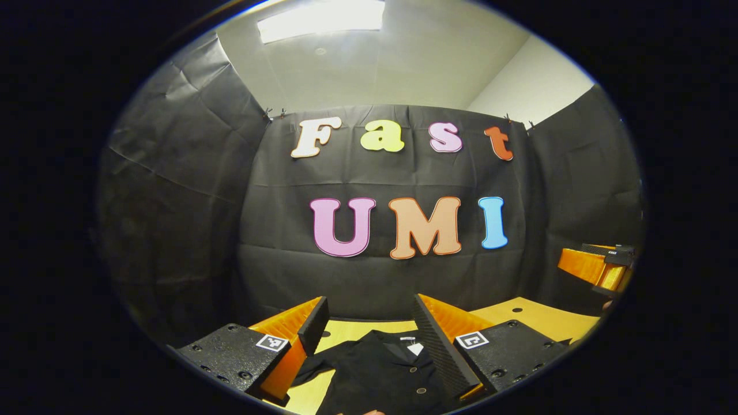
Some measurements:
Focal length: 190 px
[INFO] estimated depth of the spot at pixel (387,123) (cm): 90.2
[INFO] the spot at pixel (255,179) camera range (cm): 87.7
[INFO] nearer of the spot at pixel (400,285) and the spot at pixel (262,163): spot at pixel (400,285)
[INFO] depth to the spot at pixel (455,237) (cm): 72.2
[INFO] viewer distance to the spot at pixel (356,319) (cm): 66.2
[INFO] the spot at pixel (440,269) z distance from camera (cm): 69.6
